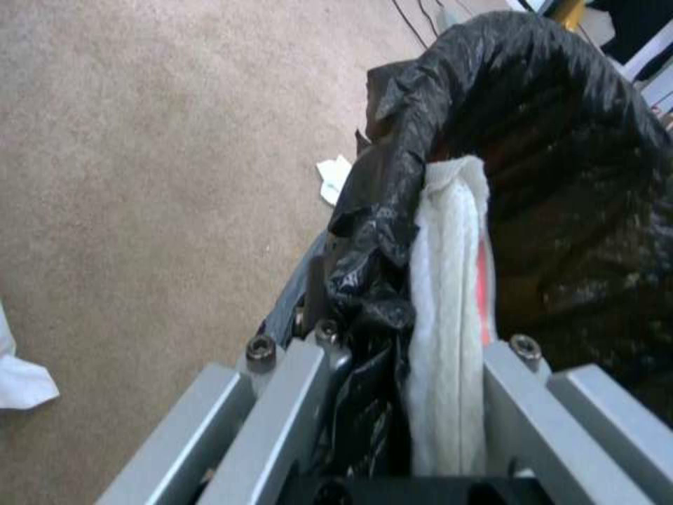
Give me the range from the camera to the point at x=58, y=374.
(a) 357 mm
(b) 172 mm
a
Tell me which of the point at x=268, y=92 and the point at x=349, y=60 is more distant from the lens.
(a) the point at x=349, y=60
(b) the point at x=268, y=92
a
The point at x=226, y=169 vs the point at x=77, y=337: is the first one nearer the camera?
(a) Yes
(b) No
b
Say which is nearer to the lens: the point at x=38, y=95 or the point at x=99, y=372.
(a) the point at x=99, y=372
(b) the point at x=38, y=95
a
